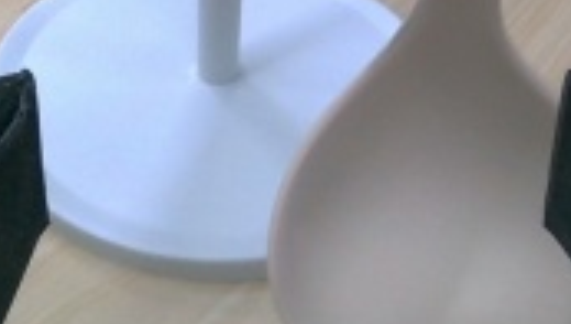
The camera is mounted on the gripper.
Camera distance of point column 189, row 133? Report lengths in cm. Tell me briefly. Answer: That's 30.3 cm.
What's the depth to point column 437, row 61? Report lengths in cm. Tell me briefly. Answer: Maybe 16.2 cm.
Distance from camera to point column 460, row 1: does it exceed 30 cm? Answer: no
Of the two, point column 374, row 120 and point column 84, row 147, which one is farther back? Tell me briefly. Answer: That would be point column 84, row 147.
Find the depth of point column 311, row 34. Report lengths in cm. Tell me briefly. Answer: That's 35.8 cm.
